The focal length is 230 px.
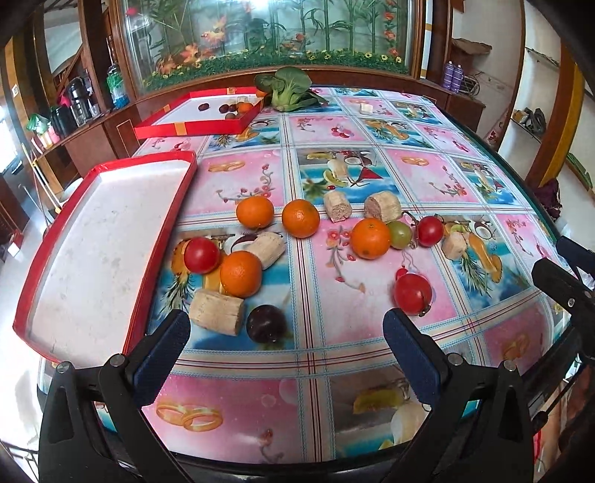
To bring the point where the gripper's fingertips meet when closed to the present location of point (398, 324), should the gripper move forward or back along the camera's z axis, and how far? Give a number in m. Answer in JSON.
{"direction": "back", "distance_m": 0.041}

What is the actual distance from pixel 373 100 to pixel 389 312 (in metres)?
0.61

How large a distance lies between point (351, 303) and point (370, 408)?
0.277 feet

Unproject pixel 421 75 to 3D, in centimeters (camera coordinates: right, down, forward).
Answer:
(96.9, -120.2, 109.3)

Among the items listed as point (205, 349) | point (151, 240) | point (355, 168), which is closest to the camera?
point (205, 349)

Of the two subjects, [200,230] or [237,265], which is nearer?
[237,265]

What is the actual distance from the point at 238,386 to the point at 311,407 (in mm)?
52

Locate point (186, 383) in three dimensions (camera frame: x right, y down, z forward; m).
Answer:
(-0.074, 0.103, 0.134)

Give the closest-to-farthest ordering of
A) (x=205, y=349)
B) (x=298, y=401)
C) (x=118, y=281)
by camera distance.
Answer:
(x=298, y=401) → (x=205, y=349) → (x=118, y=281)

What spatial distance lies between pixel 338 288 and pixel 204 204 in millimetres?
179

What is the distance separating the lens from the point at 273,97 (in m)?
0.41

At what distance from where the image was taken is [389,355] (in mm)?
142

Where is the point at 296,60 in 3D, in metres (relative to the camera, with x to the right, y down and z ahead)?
(0.057, -1.061, 1.011)

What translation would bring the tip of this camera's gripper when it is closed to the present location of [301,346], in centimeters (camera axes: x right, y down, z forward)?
(1.1, 3.9, 2.3)

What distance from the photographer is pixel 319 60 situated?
1.01 m

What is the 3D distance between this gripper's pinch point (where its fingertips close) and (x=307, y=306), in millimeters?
48

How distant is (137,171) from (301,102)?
1.163 feet

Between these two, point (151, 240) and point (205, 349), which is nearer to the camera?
point (205, 349)

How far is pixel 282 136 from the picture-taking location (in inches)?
13.96

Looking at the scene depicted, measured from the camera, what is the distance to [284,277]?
0.627ft

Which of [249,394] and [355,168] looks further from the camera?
[355,168]

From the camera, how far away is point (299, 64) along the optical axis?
1027mm

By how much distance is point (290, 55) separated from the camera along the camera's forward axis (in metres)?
0.99

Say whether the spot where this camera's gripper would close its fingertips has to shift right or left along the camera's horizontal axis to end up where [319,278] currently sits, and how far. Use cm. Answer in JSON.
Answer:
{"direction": "right", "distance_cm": 2.8}

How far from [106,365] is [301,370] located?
12.3 cm

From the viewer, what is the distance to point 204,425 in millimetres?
114

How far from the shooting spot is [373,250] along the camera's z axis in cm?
18.1
